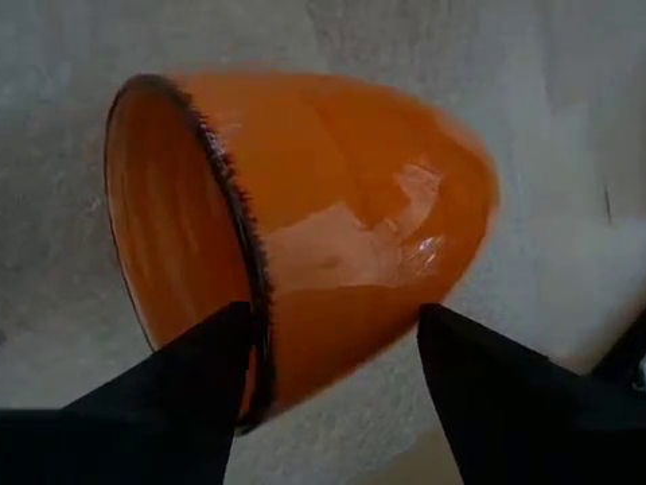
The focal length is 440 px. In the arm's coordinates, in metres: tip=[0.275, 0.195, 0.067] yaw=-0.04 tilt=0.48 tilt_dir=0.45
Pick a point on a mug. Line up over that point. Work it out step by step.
Mug: at (306, 231)
Going straight down, the gripper lands at: (254, 273)
Offset right in the image: about -0.018 m, after correcting for the viewing angle (in raw pixels, the point is right of the landing spot)
Offset up in the image: about 0.024 m
Image right, in the arm's axes = (cos(yaw), sin(yaw)) = (cos(-0.04), sin(-0.04)) = (0.999, -0.040)
Image up, in the arm's axes = (-sin(yaw), cos(yaw)) = (0.040, 0.999)
Move = offset right * image right + offset up * image up = -0.018 * (0.999, -0.040) + 0.024 * (0.040, 0.999) = (-0.017, 0.025) m
Target = tip + move = (0.275, 0.195) + (-0.017, 0.025) = (0.258, 0.220) m
Length of the move = sqrt((-0.017)^2 + 0.025^2) = 0.030 m
Already lined up (within 0.02 m)? 0.030 >= 0.02, so no
